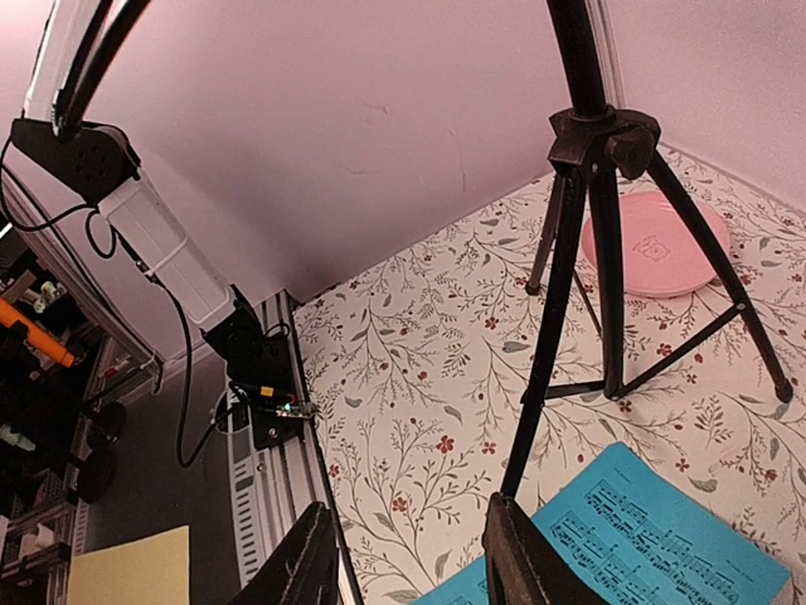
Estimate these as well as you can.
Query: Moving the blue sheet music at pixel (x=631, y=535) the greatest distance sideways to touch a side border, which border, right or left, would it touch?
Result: left
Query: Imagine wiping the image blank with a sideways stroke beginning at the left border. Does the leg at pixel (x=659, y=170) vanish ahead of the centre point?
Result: no
